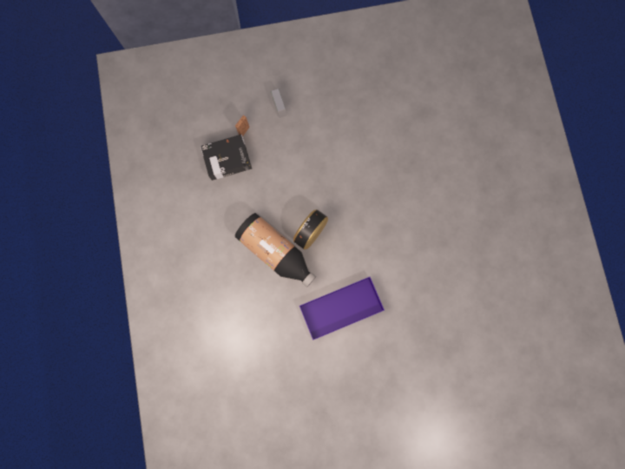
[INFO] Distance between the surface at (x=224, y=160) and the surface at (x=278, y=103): 17.3 cm
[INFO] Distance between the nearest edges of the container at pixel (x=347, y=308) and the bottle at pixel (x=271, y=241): 2.9 cm
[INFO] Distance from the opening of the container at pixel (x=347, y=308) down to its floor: 2.6 cm
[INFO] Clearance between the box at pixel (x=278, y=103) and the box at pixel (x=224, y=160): 9.4 cm
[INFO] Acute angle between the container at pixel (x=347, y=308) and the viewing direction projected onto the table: 71 deg
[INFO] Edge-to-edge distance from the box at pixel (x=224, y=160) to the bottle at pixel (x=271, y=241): 10.8 cm
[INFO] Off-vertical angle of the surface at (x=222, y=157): 90 deg
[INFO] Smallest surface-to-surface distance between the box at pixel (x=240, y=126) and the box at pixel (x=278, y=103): 6.9 cm
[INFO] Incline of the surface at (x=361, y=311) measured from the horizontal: 0 deg
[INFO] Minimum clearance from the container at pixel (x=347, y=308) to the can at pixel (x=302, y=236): 10.2 cm
